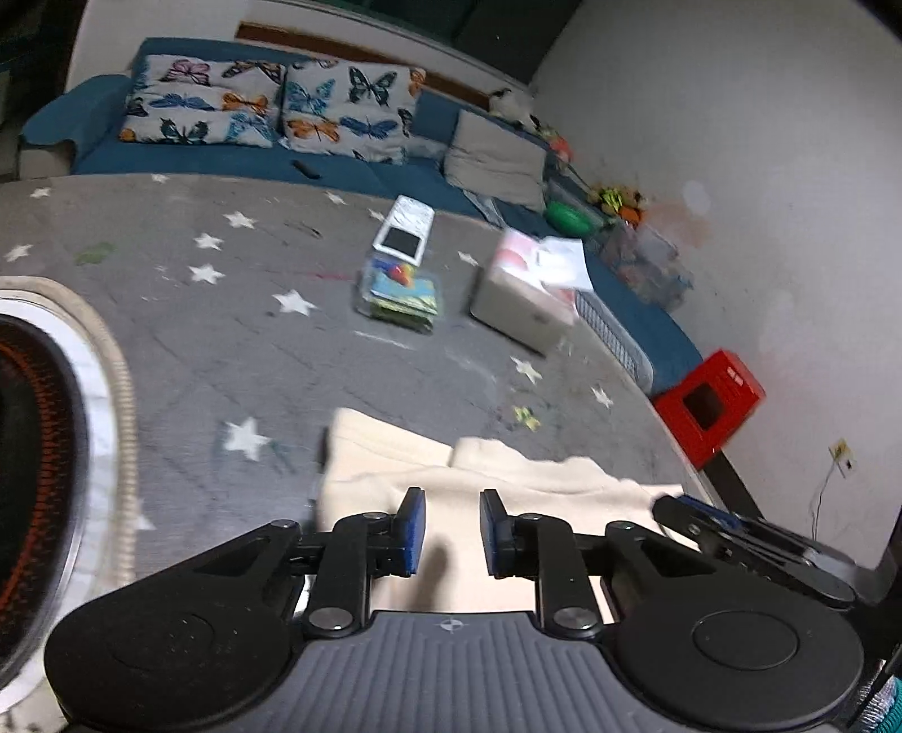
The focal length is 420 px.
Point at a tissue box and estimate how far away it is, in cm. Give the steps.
Position in the image: (512, 301)
Opposite edges: (485, 269), (577, 317)
Size in the image = √((577 - 485)² + (317 - 269)²) = 104 px
Actual size ≈ 9.1 cm
Depth = focal length · actual size / size in the image = 420 · 9.1 / 104 = 36.8 cm
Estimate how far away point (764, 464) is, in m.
1.522
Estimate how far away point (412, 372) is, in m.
0.283
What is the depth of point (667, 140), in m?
1.751
